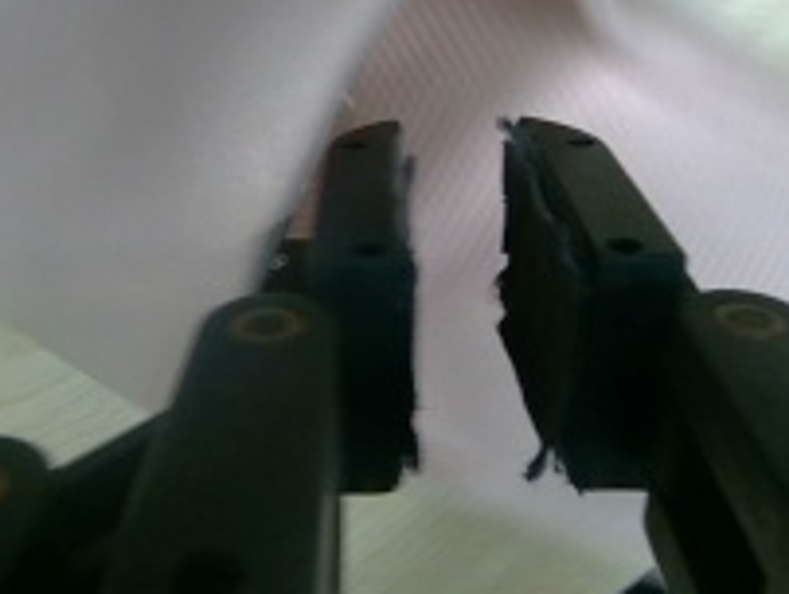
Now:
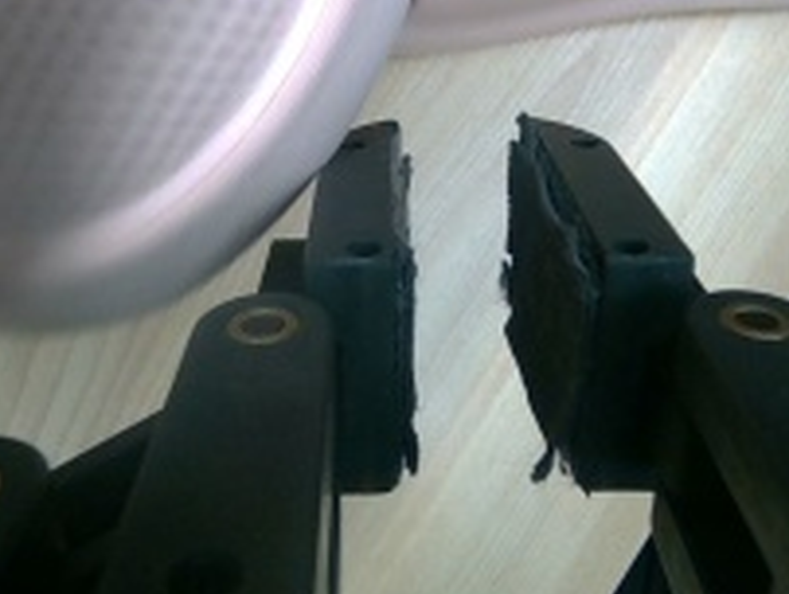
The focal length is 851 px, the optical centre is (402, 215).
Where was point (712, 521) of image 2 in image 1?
on the gripper
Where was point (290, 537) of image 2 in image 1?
on the gripper
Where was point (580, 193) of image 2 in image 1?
on the gripper
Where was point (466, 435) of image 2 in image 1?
out of view
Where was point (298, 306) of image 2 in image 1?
on the gripper
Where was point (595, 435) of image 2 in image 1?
on the gripper
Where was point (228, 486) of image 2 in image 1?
on the gripper
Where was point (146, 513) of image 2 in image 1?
on the gripper
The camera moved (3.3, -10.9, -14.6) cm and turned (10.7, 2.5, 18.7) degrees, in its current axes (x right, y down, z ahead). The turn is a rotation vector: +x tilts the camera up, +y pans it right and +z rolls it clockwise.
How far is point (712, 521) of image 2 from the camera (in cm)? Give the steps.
Same point in image 1: it moves with the camera, so can't triangulate
Depth ≈ 7.7 cm
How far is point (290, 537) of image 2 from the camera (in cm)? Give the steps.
Same point in image 1: it moves with the camera, so can't triangulate
Depth ≈ 5.6 cm
